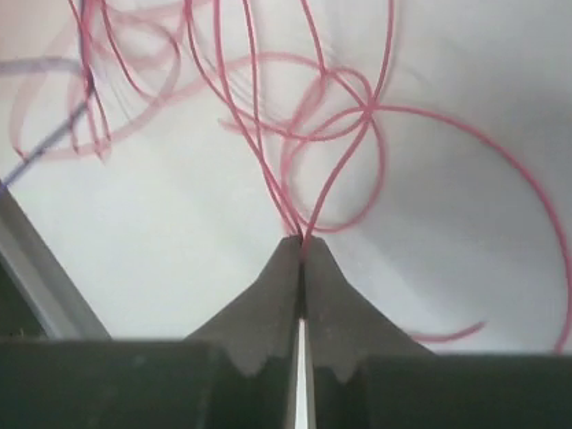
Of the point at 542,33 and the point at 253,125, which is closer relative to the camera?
the point at 542,33

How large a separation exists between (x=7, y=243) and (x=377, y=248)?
0.746 ft

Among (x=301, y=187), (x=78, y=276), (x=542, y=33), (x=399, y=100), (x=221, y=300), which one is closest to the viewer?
(x=542, y=33)

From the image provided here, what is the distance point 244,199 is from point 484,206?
0.275 ft

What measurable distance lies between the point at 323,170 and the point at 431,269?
0.148ft

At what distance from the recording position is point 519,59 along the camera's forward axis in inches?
5.07

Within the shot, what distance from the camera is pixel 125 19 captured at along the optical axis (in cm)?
20.4

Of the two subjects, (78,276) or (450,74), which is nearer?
(450,74)

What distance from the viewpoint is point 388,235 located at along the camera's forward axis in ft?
0.53

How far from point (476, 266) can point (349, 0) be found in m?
0.08

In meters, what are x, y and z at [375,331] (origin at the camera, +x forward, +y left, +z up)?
(0.086, -0.014, -0.019)

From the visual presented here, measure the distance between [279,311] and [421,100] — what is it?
0.261 ft

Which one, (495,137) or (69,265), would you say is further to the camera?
(69,265)

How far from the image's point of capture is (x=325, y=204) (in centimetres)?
17.2

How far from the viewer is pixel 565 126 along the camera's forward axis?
0.13 m

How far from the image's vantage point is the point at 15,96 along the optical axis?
0.851 feet

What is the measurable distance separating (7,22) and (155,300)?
0.15 metres

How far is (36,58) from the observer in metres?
0.24

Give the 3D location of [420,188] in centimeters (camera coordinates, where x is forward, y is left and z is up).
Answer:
(15.2, -3.9, 0.8)

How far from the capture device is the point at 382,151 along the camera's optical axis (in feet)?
0.51

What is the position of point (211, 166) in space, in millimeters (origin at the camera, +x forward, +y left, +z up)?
(197, 27, 18)

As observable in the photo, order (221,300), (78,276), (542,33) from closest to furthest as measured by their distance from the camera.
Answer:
1. (542,33)
2. (221,300)
3. (78,276)

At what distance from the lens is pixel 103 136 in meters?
0.23
